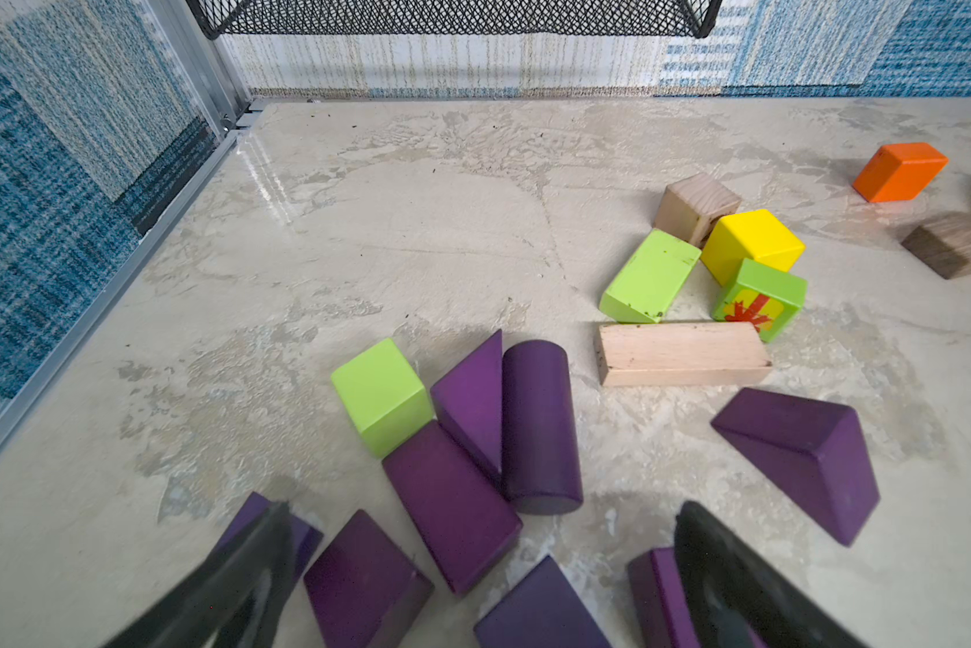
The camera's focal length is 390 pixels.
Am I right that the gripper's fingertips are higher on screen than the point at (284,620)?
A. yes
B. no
A.
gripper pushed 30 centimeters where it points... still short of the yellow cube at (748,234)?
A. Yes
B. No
B.
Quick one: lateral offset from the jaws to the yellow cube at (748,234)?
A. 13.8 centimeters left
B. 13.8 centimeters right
B.
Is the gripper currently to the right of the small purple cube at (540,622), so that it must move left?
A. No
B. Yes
A.
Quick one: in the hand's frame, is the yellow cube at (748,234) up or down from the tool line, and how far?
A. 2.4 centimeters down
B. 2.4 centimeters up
B.
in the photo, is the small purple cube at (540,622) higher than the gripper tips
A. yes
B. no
B.
